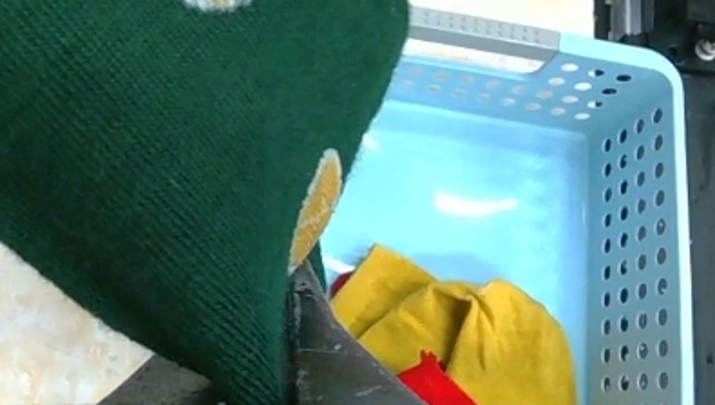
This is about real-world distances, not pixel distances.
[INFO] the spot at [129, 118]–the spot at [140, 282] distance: 17 millimetres.
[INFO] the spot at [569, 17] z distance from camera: 514 millimetres.
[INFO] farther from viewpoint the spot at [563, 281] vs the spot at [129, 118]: The spot at [563, 281].
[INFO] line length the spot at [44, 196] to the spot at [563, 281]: 415 millimetres.
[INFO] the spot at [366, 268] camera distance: 424 millimetres.
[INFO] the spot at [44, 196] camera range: 73 millimetres.
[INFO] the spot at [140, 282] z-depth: 78 millimetres.
